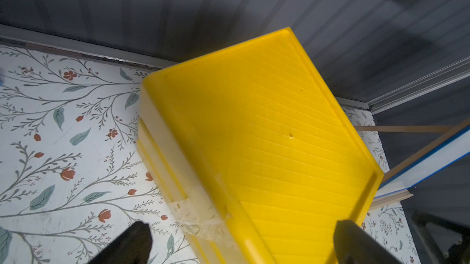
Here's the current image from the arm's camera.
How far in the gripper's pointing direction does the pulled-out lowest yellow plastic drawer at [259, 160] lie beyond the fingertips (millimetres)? Roughly 65 millimetres ahead of the tips.
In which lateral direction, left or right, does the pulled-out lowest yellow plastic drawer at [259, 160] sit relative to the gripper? I'm going with right.
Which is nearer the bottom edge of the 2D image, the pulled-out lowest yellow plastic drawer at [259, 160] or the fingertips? The fingertips are nearer the bottom of the 2D image than the pulled-out lowest yellow plastic drawer at [259, 160].
